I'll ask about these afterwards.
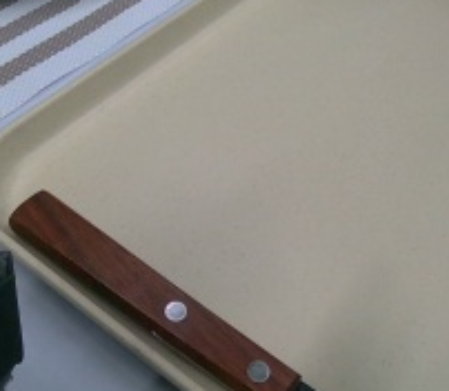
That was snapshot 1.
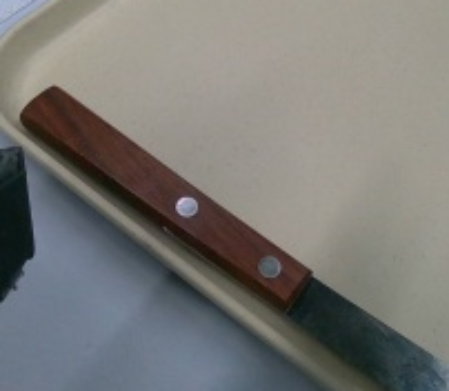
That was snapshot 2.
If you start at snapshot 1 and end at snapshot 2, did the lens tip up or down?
Down
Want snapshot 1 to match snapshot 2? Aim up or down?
Down
